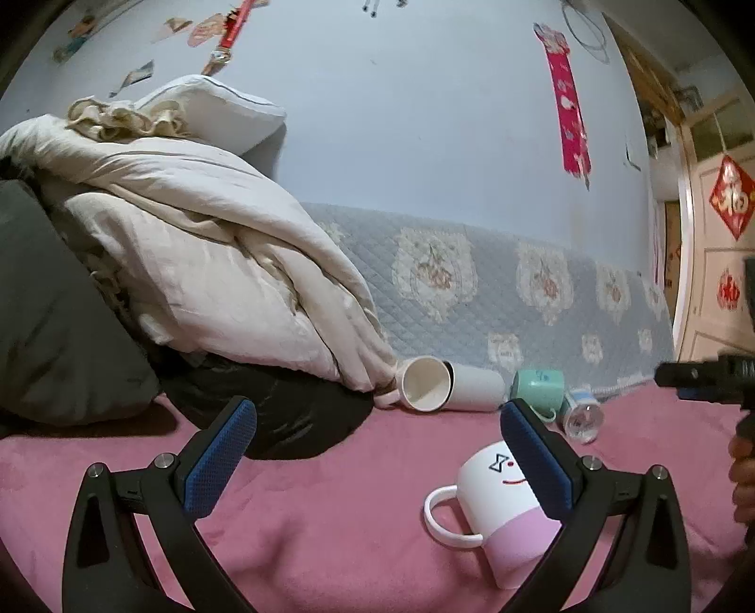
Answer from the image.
Suppose a half-photo thumbnail must exclude the green mug at (541, 388). Which half, left or right, should it show? Left
Assuming they are the same real size, which would fill less of this camera's frame, the white mug at (507, 548) or the white cup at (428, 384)? The white cup
The white mug at (507, 548) sits toward which compass direction, east or west, if this photo was taken with the camera level and looking south? West
To centre the green mug at (541, 388) in the frame, would a right or left pan of the camera help? Right
If the gripper always grabs whichever remaining object is closest to the camera, would it grab the green mug at (541, 388) later than the white mug at (507, 548)? Yes
